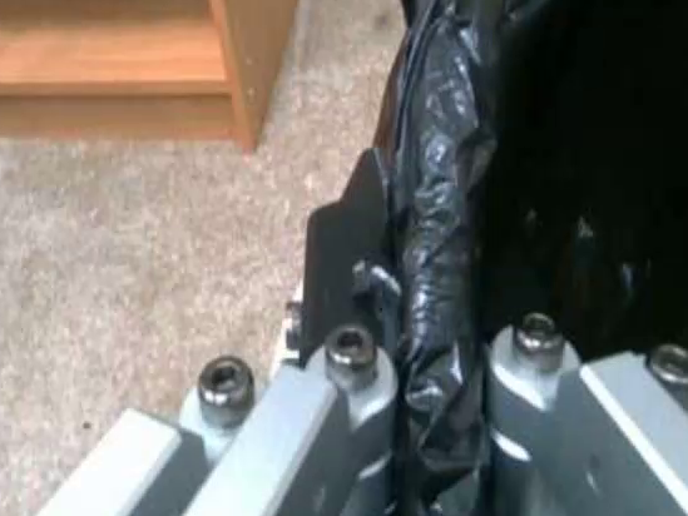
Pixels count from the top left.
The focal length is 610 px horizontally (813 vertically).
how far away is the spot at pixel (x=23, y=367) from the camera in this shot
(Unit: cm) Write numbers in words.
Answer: Fifty centimetres
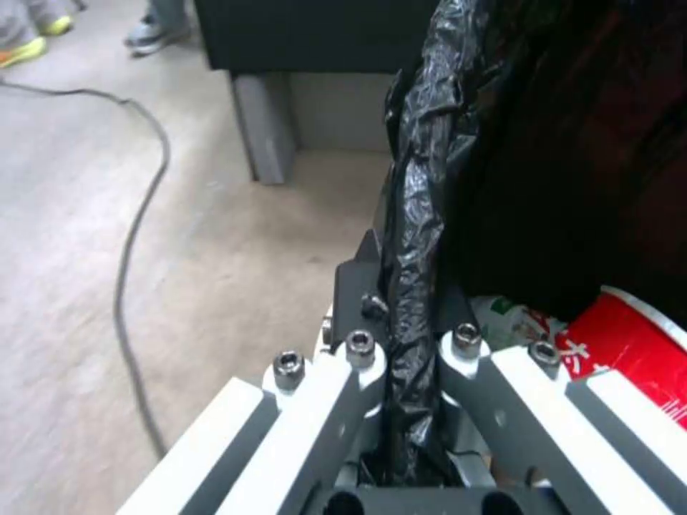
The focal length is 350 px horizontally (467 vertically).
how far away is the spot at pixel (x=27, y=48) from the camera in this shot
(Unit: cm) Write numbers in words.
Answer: One hundred twenty-five centimetres
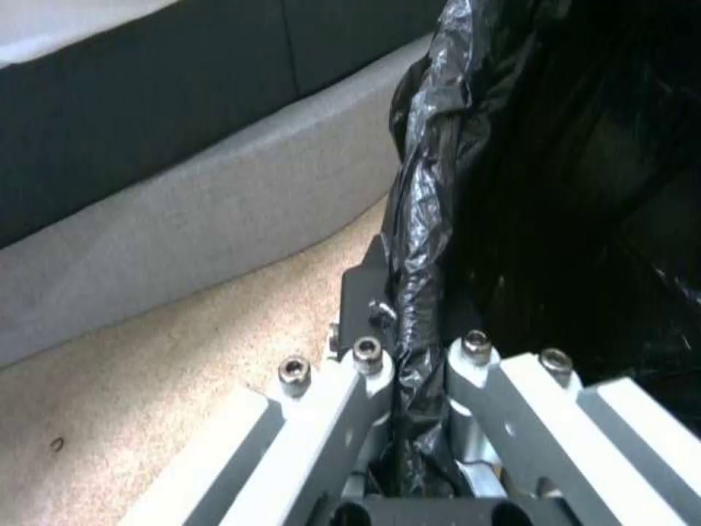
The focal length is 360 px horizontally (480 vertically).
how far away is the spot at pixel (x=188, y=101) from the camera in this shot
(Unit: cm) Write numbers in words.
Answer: Forty-two centimetres
